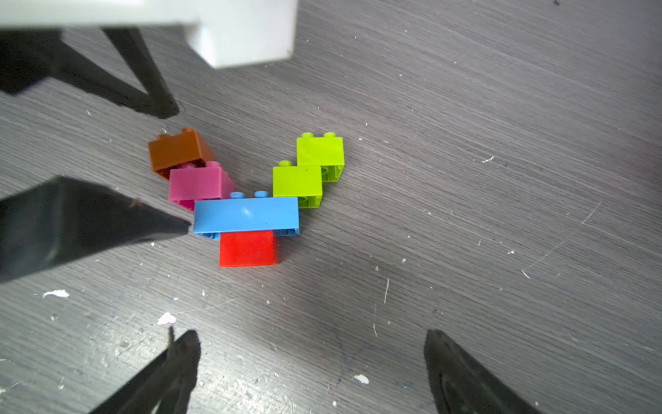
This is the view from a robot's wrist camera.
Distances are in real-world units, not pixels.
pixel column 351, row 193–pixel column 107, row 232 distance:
140mm
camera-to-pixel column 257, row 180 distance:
177mm
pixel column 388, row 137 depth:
190mm
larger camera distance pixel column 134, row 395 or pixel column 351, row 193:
pixel column 351, row 193
